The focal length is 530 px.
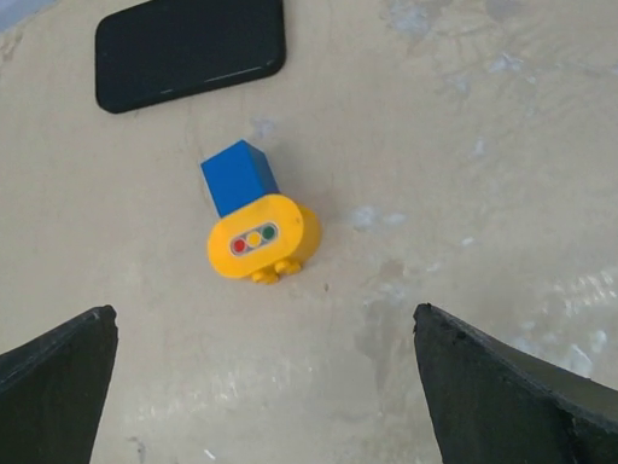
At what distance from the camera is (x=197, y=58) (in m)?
0.359

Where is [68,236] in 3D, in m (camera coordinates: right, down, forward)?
(-0.186, 0.003, 0.389)

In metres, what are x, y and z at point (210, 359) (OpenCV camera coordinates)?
(-0.065, 0.083, 0.336)

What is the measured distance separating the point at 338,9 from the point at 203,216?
160mm

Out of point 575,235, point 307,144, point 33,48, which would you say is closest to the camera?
point 575,235

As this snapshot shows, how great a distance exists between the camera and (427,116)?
0.313 meters

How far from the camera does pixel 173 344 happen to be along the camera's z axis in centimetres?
34.6

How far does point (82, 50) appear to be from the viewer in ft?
1.347

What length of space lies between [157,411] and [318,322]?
0.427ft

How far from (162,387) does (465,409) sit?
0.276m

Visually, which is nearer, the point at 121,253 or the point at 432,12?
the point at 432,12

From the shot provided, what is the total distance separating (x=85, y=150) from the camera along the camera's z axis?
0.395 meters

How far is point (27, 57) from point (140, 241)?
0.206 meters

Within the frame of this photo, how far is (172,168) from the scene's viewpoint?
36.6 centimetres

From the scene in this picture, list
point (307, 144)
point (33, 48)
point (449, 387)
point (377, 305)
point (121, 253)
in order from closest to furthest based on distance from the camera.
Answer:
1. point (449, 387)
2. point (377, 305)
3. point (307, 144)
4. point (121, 253)
5. point (33, 48)

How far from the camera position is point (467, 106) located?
306 mm

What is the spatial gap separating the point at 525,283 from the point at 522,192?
0.158 feet

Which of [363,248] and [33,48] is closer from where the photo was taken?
[363,248]

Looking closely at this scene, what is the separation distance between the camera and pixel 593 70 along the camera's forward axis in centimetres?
28.7

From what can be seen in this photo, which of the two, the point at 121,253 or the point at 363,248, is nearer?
the point at 363,248

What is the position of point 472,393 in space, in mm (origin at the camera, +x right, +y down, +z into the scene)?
(33, 33, 108)

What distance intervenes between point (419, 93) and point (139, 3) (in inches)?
9.10

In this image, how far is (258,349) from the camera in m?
0.326
